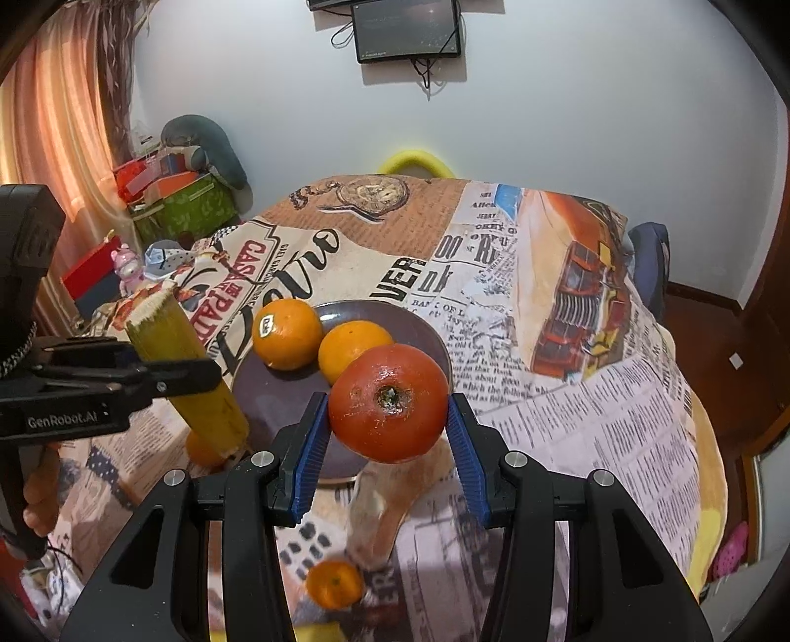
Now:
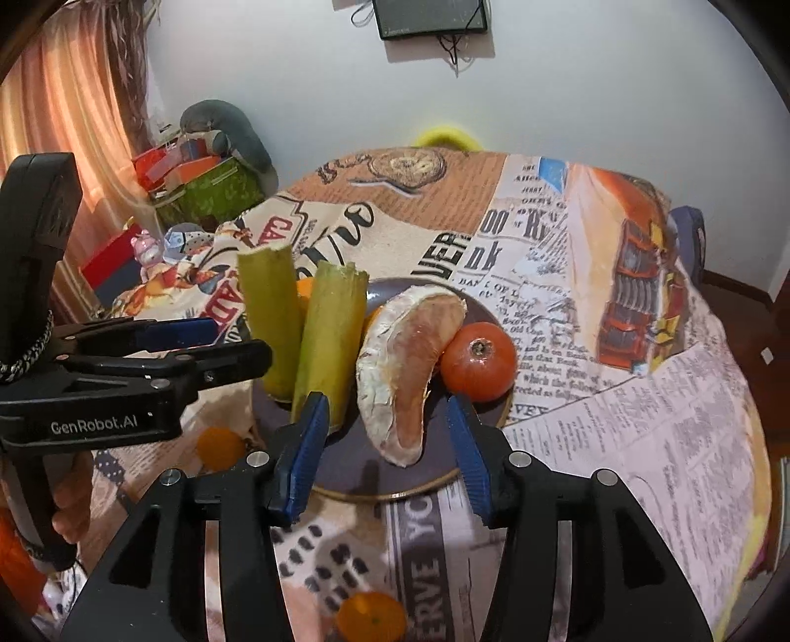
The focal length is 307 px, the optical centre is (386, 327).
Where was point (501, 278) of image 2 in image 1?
[450, 299]
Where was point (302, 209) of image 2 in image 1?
[275, 233]
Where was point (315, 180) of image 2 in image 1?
[288, 206]
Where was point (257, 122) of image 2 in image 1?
[235, 139]
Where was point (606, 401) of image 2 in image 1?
[537, 405]
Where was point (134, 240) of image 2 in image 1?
[114, 253]
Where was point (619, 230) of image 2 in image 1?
[565, 252]
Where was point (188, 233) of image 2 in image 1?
[167, 250]
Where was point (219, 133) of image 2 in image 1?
[198, 149]
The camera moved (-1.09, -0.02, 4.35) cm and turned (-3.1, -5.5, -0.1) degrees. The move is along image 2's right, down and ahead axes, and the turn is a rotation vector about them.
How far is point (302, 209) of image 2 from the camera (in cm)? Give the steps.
Match in image 1: (275, 233)
Lens distortion: too large to triangulate
Depth by eye ~ 43.6 cm
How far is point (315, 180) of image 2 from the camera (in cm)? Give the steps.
Match in image 1: (288, 206)
Lens distortion: too large to triangulate
Depth by eye ~ 46.6 cm
